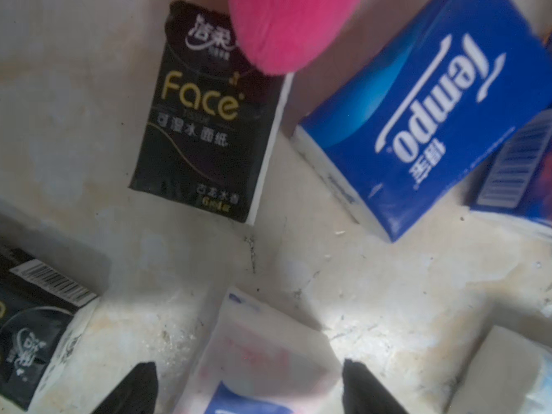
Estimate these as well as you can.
From the hand camera's perspective, the pink-and-white packet located at column 248, row 400 is offset from the gripper centerline by 1.3 centimeters down.
From the hand camera's perspective, the black packet located at column 210, row 120 is offset from the gripper centerline by 7.4 centimeters up.
Measured sideways from the fingers, the position of the black packet located at column 210, row 120 is 1.5 centimeters to the left.
The pink-and-white packet located at column 248, row 400 sits 10.1 centimeters from the camera.
